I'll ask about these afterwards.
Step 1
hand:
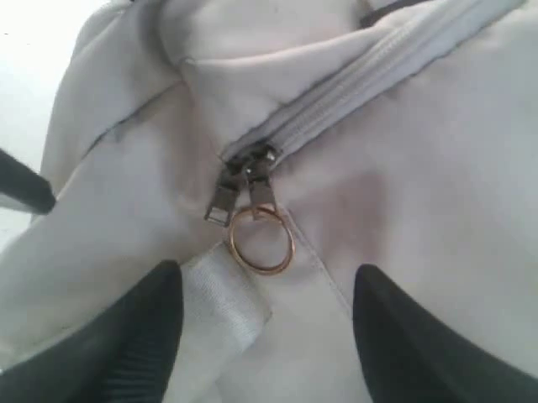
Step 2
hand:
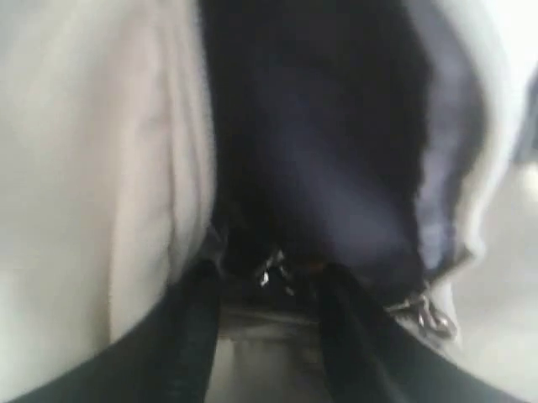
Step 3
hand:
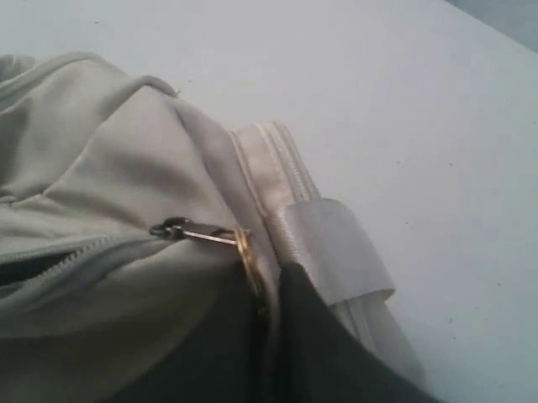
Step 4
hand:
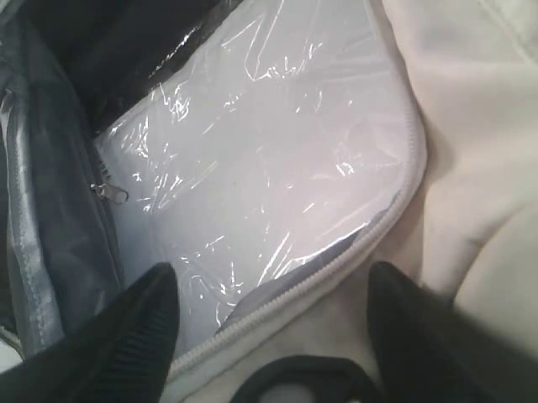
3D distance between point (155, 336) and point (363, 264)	6.2 cm.
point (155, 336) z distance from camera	9.7 cm.
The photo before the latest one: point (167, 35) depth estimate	37.2 cm.
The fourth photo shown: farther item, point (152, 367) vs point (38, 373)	Point (152, 367).
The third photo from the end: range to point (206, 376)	10.5 cm.
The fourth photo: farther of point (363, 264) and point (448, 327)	Point (363, 264).
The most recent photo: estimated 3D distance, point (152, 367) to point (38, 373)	3.4 cm.
